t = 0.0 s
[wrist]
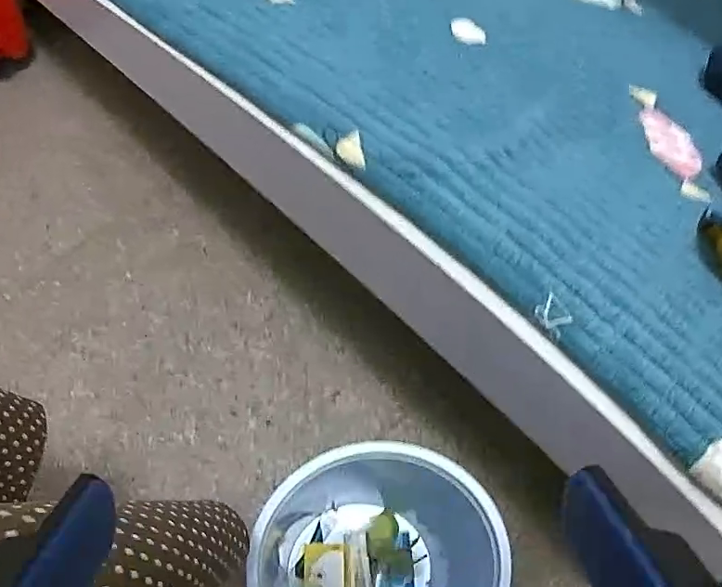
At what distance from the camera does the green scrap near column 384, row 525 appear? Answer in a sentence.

The green scrap near column 384, row 525 sits 70.5 cm from the camera.

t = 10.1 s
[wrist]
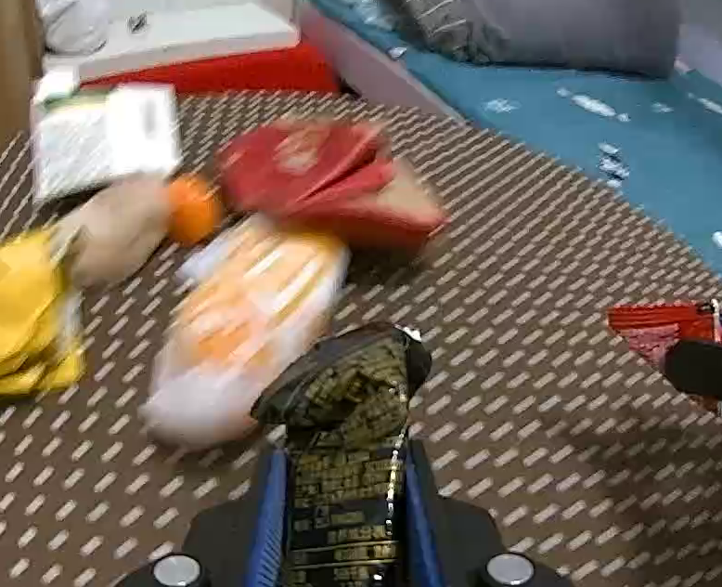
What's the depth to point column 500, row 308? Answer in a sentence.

From the viewpoint of this photo, point column 500, row 308 is 25.9 cm away.

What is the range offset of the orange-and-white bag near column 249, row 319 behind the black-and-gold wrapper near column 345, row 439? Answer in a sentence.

Compared with the black-and-gold wrapper near column 345, row 439, the orange-and-white bag near column 249, row 319 is farther from the lens by 4.8 cm.

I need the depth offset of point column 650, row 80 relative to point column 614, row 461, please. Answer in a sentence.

The front-to-back separation from point column 614, row 461 back to point column 650, row 80 is 123.5 cm.

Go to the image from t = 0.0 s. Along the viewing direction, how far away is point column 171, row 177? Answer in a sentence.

The distance from the camera to point column 171, row 177 is 101.3 cm.

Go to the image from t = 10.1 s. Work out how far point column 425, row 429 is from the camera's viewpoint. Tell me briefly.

The scene depth at point column 425, row 429 is 20.7 cm.

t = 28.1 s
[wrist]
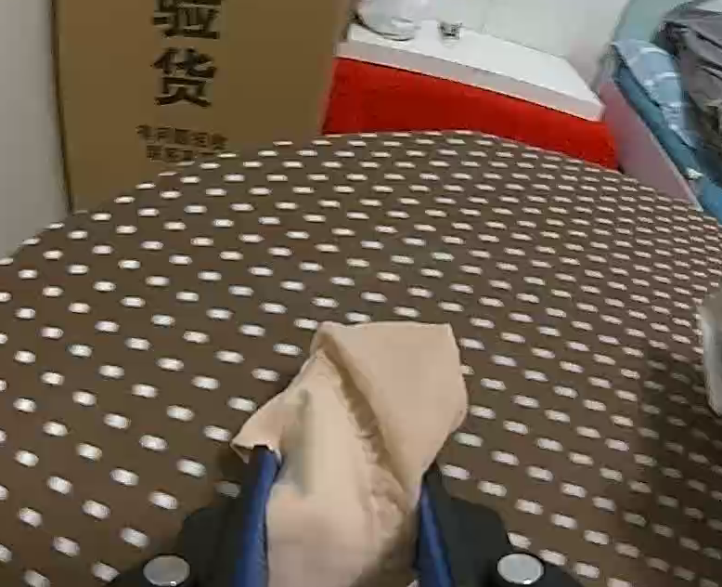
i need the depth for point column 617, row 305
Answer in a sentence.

The distance between the lens and point column 617, row 305 is 22.2 cm.

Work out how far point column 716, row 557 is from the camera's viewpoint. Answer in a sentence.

From the viewpoint of this photo, point column 716, row 557 is 14.6 cm away.

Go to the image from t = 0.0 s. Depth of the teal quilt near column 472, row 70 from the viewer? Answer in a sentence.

Measured from the camera, the teal quilt near column 472, row 70 is 56.6 cm away.

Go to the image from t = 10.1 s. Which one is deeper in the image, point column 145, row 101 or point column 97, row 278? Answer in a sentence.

Comparing point column 97, row 278 with point column 145, row 101, the object at greater depth is point column 145, row 101.

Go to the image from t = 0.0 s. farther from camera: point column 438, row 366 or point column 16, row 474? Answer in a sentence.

Between point column 438, row 366 and point column 16, row 474, the object deeper in the scene is point column 438, row 366.

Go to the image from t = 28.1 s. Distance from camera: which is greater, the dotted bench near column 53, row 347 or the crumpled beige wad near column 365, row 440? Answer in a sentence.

Between the crumpled beige wad near column 365, row 440 and the dotted bench near column 53, row 347, the one that lies farther from the camera is the dotted bench.

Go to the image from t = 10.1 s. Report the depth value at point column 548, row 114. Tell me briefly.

The scene depth at point column 548, row 114 is 109.9 cm.

